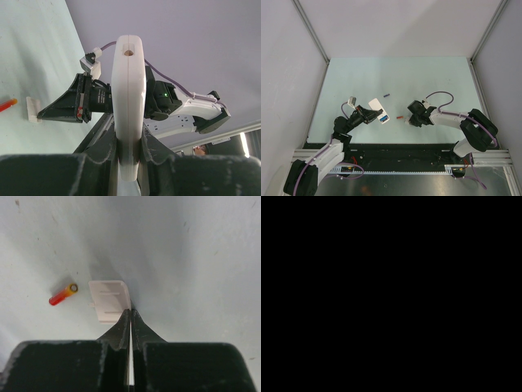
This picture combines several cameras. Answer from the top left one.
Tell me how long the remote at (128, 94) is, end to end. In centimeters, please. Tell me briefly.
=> Estimated 10.6 centimeters.
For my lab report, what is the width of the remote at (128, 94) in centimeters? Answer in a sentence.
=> That'd be about 1.7 centimeters.
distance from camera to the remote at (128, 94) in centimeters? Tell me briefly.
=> Estimated at 7.9 centimeters.
